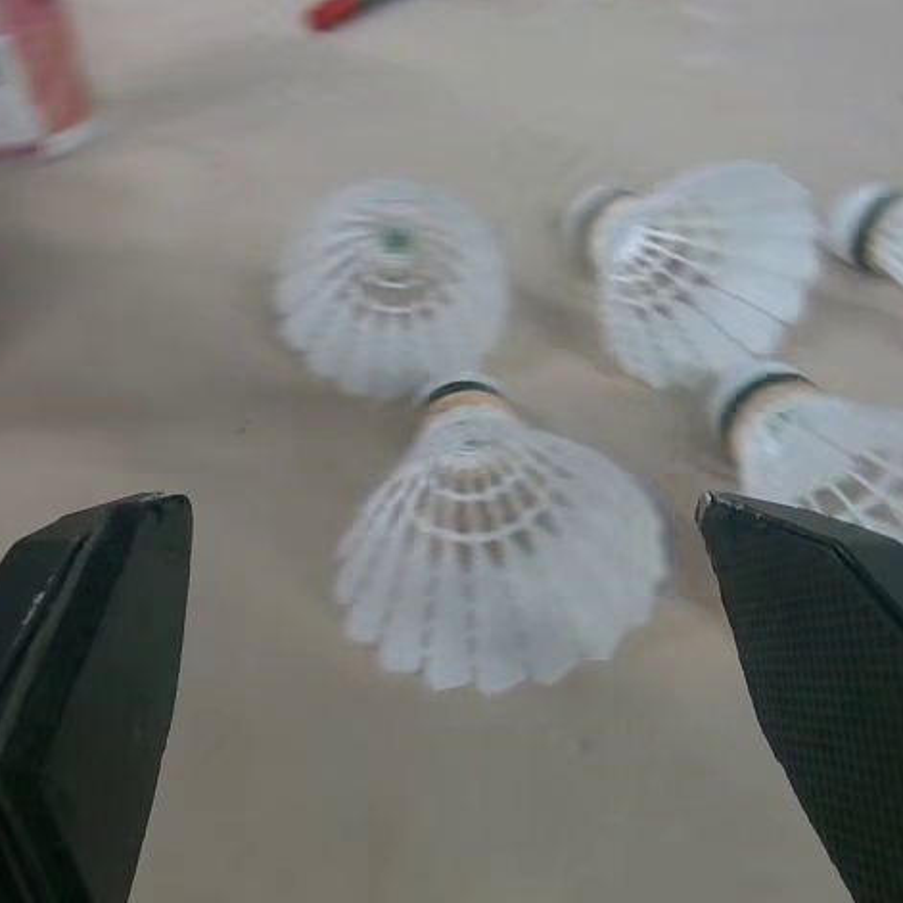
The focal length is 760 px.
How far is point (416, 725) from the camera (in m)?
0.15
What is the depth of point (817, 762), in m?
0.08
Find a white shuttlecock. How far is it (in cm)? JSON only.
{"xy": [392, 300], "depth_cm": 22.3}
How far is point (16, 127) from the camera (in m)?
0.32
